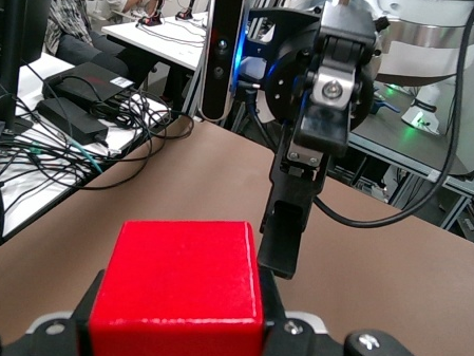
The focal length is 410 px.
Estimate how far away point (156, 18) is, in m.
2.608
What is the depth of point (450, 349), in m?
0.800
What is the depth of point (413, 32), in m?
0.333
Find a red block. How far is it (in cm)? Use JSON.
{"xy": [177, 317], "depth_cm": 11.2}
